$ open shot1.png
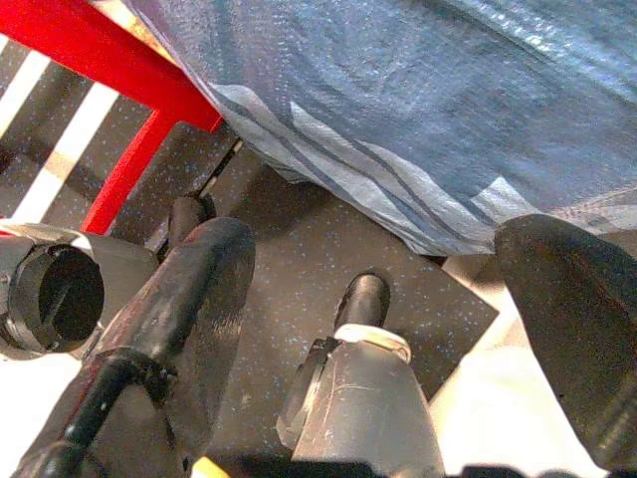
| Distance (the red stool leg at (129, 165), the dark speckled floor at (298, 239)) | 26.8 cm |
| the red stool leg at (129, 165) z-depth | 53.4 cm |
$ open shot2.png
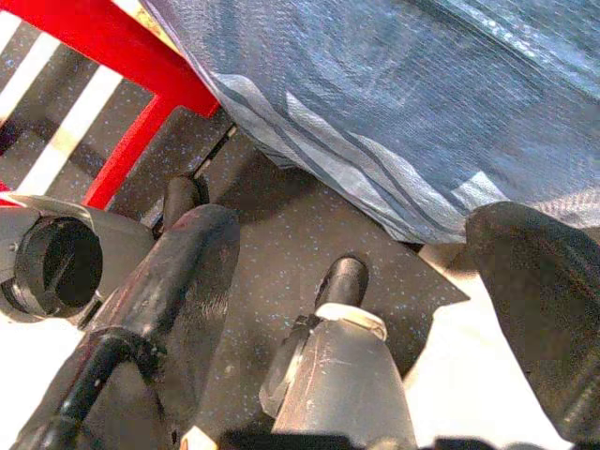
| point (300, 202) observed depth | 64.5 cm |
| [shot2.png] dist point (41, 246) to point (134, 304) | 28.7 cm |
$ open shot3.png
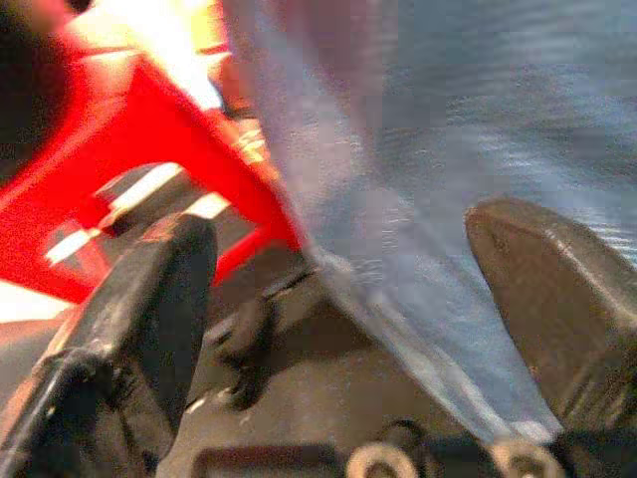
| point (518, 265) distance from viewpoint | 8.1 cm |
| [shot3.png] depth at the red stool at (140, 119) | 36.1 cm |
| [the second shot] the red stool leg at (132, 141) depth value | 53.5 cm |
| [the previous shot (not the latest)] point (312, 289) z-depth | 64.7 cm |
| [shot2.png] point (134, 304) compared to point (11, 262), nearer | point (134, 304) |
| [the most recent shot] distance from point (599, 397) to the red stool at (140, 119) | 38.4 cm |
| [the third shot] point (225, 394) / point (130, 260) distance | 68.2 cm |
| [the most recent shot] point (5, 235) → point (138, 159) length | 13.7 cm |
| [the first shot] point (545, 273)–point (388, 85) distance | 13.0 cm |
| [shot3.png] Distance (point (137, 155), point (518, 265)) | 37.6 cm |
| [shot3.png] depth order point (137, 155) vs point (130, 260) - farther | point (137, 155) |
